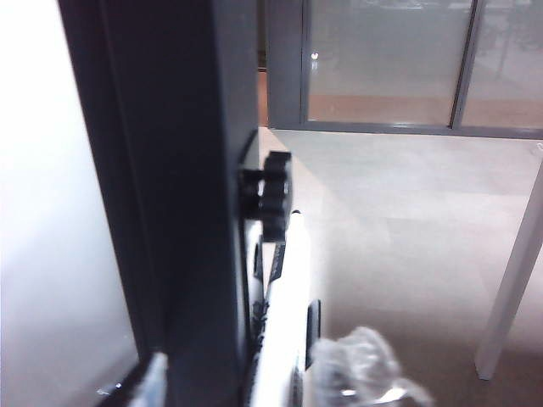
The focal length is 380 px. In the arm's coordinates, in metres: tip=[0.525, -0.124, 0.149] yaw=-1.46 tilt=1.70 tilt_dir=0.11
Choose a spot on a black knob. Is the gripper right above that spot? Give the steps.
Black knob: pixel (273, 192)
Where the gripper would land: (240, 352)
Gap right in the image ≈ 0.008 m
Gap up in the image ≈ 0.010 m
Image right, in the arm's axes = (cos(yaw), sin(yaw)) = (cos(-1.46), sin(-1.46)) = (0.111, -0.994)
Image up, in the arm's axes = (-sin(yaw), cos(yaw)) = (0.994, 0.111)
Move = gap right × image right + gap up × image up = 0.008 × (0.111, -0.994) + 0.010 × (0.994, 0.111) = (0.011, -0.007) m
New position = tip + move = (0.525, -0.124) + (0.011, -0.007) = (0.536, -0.131) m
Length of the move = √(0.011² + (-0.007)²) = 0.013 m
Lined up (within 0.02 m)? 0.013 < 0.02, so yes
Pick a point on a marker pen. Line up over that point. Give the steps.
Marker pen: pixel (284, 298)
Where the gripper would land: (240, 352)
Gap right in the image ≈ 0.011 m
Gap up in the image ≈ 0.029 m
Image right, in the arm's axes = (cos(yaw), sin(yaw)) = (cos(-1.46), sin(-1.46)) = (0.111, -0.994)
Image up, in the arm's axes = (-sin(yaw), cos(yaw)) = (0.994, 0.111)
Move = gap right × image right + gap up × image up = 0.011 × (0.111, -0.994) + 0.029 × (0.994, 0.111) = (0.030, -0.008) m
New position = tip + move = (0.525, -0.124) + (0.030, -0.008) = (0.555, -0.132) m
Length of the move = √(0.030² + (-0.008)²) = 0.031 m
Lined up before the move (within 0.02 m)? 0.031 ≥ 0.02, so no
